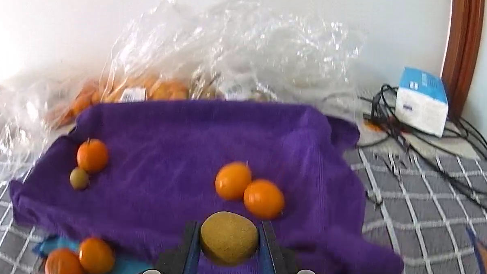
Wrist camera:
Query: the dull yellow-green fruit at pixel (x=229, y=237), width
[cm]
Result: 2.5 cm
Query: How far back from the lens is the purple towel? [cm]
Result: 30.1 cm
Query: Hey, which is nearer the camera, the dull yellow-green fruit at pixel (x=229, y=237) or the white-blue box?
Result: the dull yellow-green fruit
